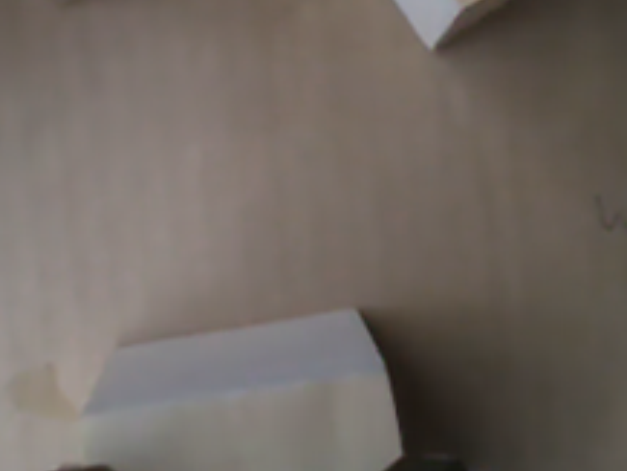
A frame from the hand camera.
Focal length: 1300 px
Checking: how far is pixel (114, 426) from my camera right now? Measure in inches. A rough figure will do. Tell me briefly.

It's 9 inches away.

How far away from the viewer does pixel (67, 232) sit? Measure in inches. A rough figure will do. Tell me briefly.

Pixel (67, 232) sits about 12 inches away.

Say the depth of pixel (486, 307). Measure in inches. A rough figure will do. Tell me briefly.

12 inches.

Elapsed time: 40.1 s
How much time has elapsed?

40.1 s

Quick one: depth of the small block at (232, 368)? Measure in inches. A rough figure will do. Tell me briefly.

10 inches, roughly.

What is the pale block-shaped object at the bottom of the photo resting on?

It is resting on a brownish surface with a faint grain.

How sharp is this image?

Blurry and soft.

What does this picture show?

A blurry close-up view looks down on a brownish, faintly grained surface with a pale block-shaped object at the bottom and part of another at the top.

